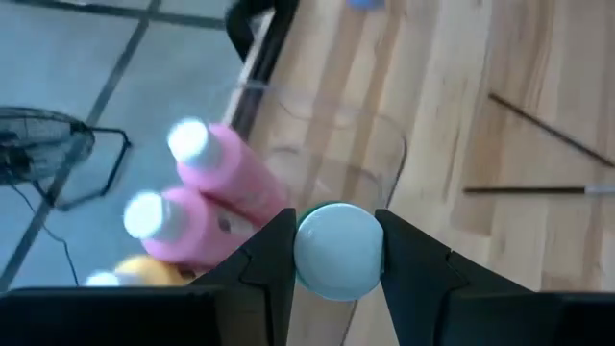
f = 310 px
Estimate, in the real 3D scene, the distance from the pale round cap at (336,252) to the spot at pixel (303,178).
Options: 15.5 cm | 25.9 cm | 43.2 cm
25.9 cm
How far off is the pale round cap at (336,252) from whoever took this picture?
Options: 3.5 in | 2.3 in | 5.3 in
3.5 in
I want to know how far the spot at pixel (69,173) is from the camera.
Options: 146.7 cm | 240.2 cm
146.7 cm
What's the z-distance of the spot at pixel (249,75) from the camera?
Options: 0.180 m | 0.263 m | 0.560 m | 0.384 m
0.384 m
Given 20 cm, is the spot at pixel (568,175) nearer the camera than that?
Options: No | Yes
No
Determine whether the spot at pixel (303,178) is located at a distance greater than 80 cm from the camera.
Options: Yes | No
No
